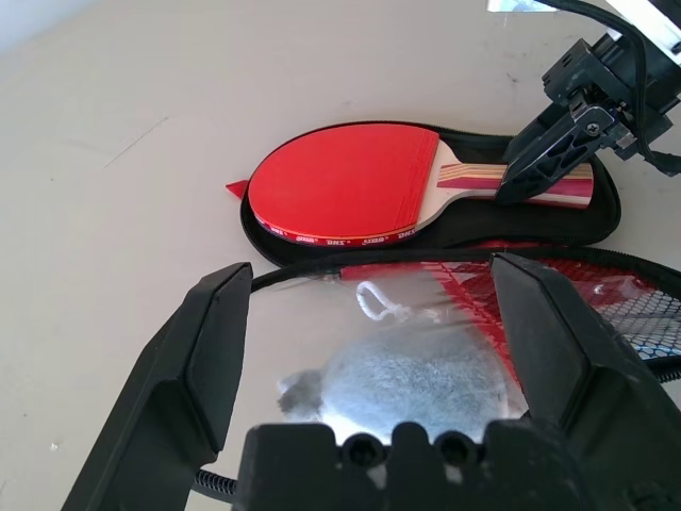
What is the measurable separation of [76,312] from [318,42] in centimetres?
41.4

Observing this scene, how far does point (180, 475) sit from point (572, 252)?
255mm

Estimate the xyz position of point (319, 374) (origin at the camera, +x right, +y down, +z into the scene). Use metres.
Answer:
(-0.013, 0.070, 0.252)

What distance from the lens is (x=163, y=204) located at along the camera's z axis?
14.78 inches

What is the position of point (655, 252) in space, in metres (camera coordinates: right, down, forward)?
(0.202, -0.003, 0.268)

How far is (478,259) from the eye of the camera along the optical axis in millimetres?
262

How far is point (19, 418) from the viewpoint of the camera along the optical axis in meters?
0.27

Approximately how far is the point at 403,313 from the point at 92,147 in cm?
39.9

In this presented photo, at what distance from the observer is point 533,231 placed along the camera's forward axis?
0.28 metres

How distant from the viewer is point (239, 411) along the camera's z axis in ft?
0.82

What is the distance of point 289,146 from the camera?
36.6 cm

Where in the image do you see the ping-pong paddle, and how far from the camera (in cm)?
[347,183], 32.3 cm

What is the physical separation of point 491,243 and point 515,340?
0.610 feet

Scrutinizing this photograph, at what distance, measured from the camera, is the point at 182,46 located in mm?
582

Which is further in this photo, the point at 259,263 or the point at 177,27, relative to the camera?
the point at 177,27

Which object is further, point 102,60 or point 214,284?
point 102,60

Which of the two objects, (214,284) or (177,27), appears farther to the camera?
(177,27)

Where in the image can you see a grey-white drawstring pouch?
(410, 372)

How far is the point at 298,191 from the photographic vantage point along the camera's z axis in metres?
0.33
